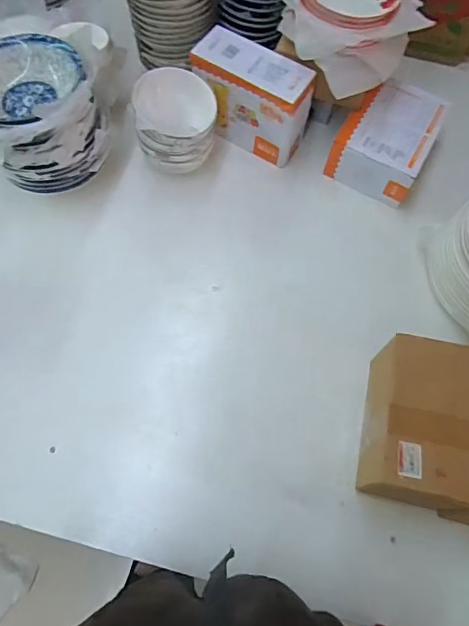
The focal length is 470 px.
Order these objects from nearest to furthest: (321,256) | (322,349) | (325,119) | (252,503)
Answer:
(252,503), (322,349), (321,256), (325,119)

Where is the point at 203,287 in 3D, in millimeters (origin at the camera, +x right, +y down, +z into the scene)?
(-59, -49, 884)

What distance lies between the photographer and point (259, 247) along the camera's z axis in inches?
36.69

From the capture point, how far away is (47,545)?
3.760 ft

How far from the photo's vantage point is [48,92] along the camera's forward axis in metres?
0.823

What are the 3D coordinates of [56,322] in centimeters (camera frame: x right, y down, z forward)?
(-32.3, 1.7, 84.8)

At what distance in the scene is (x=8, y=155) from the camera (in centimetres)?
76.6

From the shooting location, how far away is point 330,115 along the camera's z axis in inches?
40.27

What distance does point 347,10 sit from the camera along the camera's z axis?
0.823m

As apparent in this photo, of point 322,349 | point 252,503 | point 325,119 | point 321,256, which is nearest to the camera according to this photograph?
point 252,503

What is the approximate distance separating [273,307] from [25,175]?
1.623ft

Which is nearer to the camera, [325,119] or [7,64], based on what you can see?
[7,64]

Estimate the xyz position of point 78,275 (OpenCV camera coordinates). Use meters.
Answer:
(-0.296, -0.071, 0.883)

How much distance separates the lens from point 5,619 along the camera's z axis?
107.8 centimetres

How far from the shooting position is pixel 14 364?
82.3 centimetres

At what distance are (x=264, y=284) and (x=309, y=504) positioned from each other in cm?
39.5

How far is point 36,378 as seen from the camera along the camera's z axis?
0.819 m

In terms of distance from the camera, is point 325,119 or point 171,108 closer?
point 171,108

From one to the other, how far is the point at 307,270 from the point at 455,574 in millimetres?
558

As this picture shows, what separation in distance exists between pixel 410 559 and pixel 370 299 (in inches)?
17.23

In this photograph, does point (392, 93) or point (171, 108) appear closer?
point (171, 108)

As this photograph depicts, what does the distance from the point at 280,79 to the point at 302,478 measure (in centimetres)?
70.4

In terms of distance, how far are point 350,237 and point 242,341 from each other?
326mm
